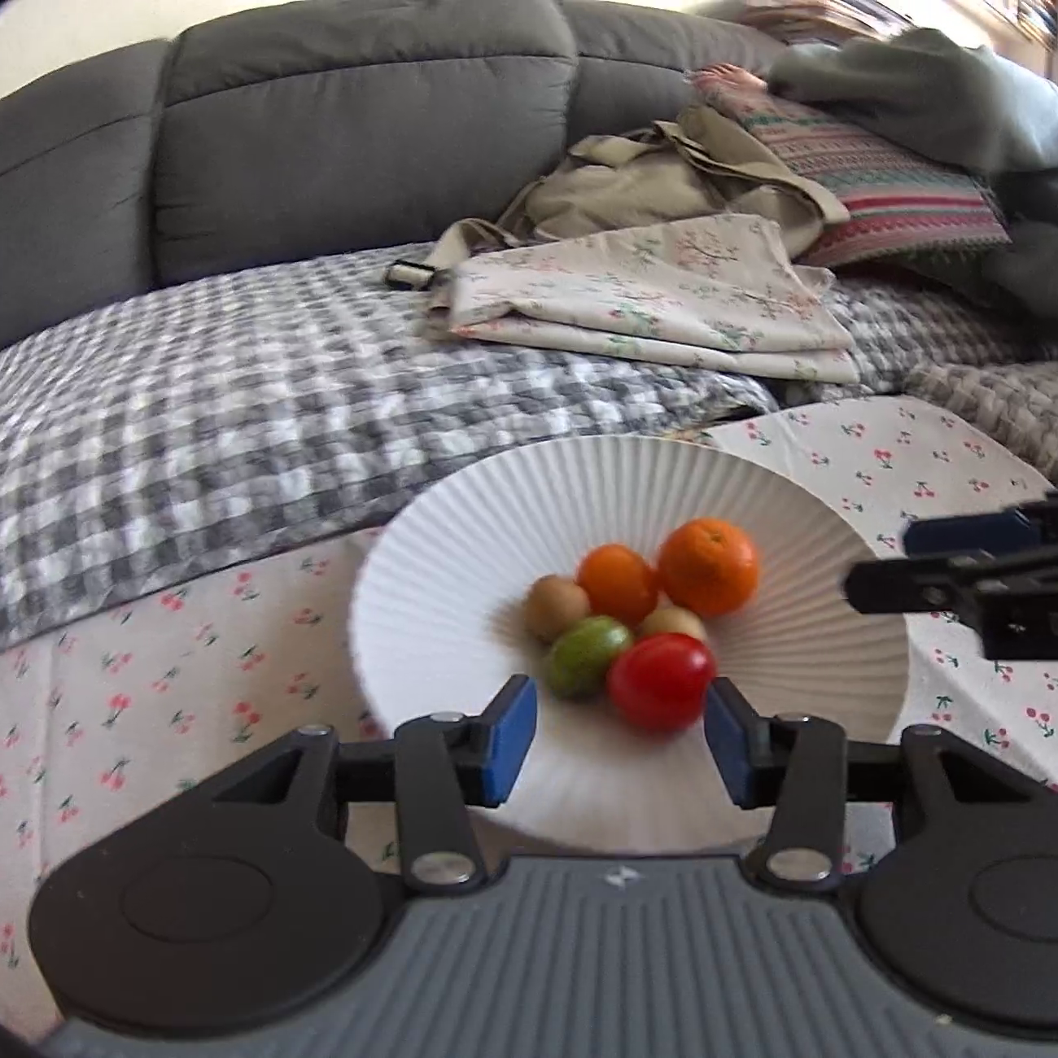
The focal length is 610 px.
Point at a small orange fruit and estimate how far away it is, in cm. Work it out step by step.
Position in the image: (707, 563)
Opposite edges: (664, 544), (755, 589)
Apparent size = √((755 - 664)² + (589 - 544)²) = 102 px
Real size ≈ 4.1 cm
Depth = focal length · real size / apparent size = 610 · 4.1 / 102 = 24.5 cm
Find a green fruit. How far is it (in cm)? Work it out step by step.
Position in the image: (580, 659)
Opposite edges: (556, 695), (611, 618)
Apparent size = √((611 - 556)² + (695 - 618)²) = 95 px
Real size ≈ 3.6 cm
Depth = focal length · real size / apparent size = 610 · 3.6 / 95 = 23.1 cm
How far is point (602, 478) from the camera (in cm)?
29.7
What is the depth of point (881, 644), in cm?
21.6
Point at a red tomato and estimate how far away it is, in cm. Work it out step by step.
Position in the image: (657, 681)
Opposite edges: (642, 728), (676, 633)
Apparent size = √((676 - 642)² + (728 - 633)²) = 101 px
Real size ≈ 3.4 cm
Depth = focal length · real size / apparent size = 610 · 3.4 / 101 = 20.5 cm
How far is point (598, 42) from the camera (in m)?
0.694
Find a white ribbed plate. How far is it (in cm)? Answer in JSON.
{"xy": [440, 637], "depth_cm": 22.1}
